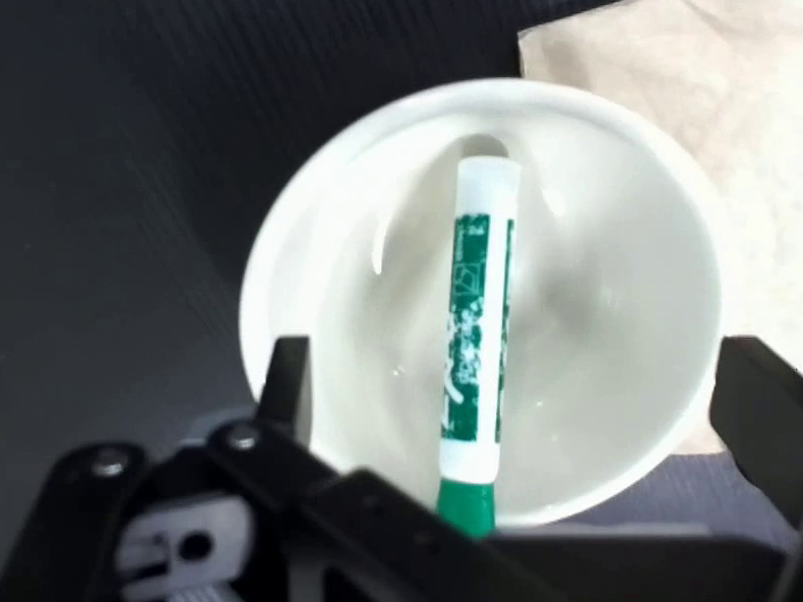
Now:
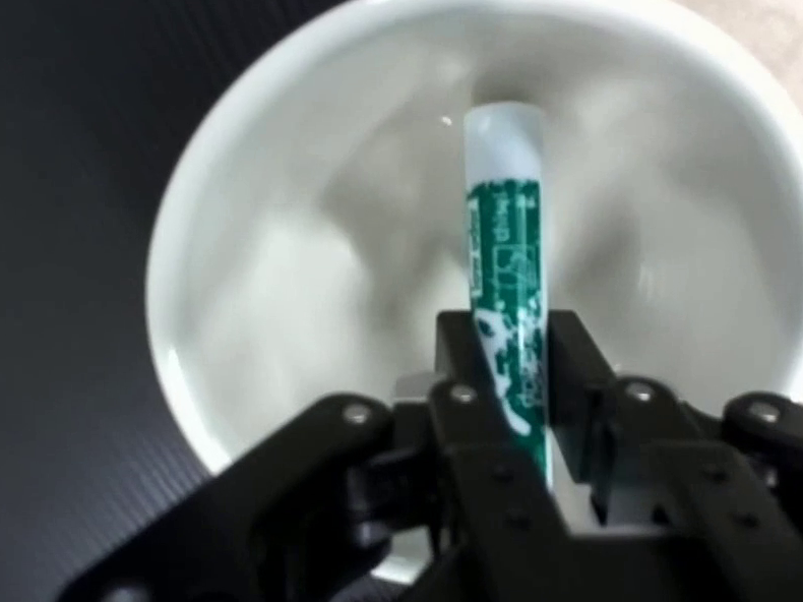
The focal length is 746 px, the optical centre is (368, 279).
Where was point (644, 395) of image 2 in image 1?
on the gripper
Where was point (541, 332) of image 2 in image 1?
moved
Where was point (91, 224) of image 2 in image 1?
[170, 253]
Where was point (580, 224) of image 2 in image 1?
[557, 249]
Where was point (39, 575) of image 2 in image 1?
hidden
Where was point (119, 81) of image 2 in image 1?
[197, 142]
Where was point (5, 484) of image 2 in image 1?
hidden
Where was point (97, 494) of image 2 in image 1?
hidden
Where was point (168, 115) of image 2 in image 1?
[234, 168]
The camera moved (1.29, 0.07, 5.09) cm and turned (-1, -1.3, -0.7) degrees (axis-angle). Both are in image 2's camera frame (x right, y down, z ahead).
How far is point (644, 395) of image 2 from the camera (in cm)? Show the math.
Same point in image 1: it moves with the camera, so can't triangulate
Depth ~ 12.6 cm
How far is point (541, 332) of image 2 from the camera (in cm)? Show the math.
Same point in image 1: it moved, so can't triangulate
Depth ~ 15.8 cm
